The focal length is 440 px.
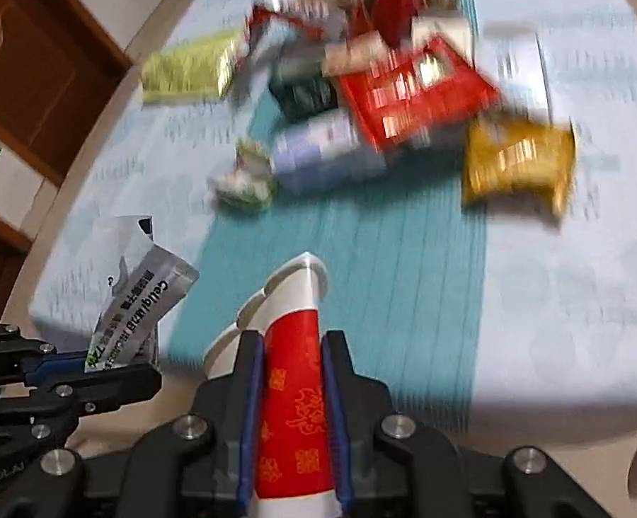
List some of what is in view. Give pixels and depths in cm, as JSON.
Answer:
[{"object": "yellow-green packet", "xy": [187, 68], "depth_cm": 47.7}, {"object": "yellow snack bag", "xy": [517, 160], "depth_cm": 25.8}]

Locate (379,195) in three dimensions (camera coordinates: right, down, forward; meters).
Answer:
(0.046, -0.047, 0.318)

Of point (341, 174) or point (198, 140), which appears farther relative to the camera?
point (198, 140)

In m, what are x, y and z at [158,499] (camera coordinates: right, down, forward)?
(-0.024, 0.038, 0.057)

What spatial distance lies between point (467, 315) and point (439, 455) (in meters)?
0.198

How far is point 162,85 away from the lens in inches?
19.42

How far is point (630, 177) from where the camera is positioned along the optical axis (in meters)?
0.245

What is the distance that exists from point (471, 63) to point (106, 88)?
2442 mm

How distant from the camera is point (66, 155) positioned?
1.968 metres

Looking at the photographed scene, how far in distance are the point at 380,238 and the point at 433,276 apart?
0.159 feet

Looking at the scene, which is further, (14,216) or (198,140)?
(14,216)

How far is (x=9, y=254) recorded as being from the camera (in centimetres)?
170.2

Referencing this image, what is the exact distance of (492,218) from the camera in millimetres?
276

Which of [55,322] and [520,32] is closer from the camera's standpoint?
[520,32]

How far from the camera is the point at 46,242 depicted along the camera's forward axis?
1.652 meters

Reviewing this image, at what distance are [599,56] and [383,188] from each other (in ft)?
0.787

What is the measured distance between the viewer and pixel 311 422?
98mm

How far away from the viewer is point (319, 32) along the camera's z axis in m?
0.414
